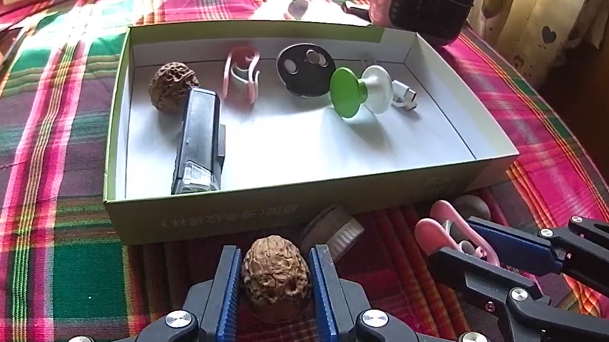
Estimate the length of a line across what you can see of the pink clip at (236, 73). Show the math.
Real size ≈ 2.2 cm
Edges: (224, 72), (258, 76)
Size in pixels = √((258 − 224)² + (76 − 72)²) = 34 px
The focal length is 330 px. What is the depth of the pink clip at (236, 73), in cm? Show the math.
Distance from the camera = focal length × real size / size in pixels = 330 × 2.2 / 34 = 21.4 cm
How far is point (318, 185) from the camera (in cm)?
13.4
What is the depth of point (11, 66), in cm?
20.8
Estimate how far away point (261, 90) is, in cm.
22.3
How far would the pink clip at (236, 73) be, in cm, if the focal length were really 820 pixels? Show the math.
Distance from the camera = focal length × real size / size in pixels = 820 × 2.2 / 34 = 53.1 cm
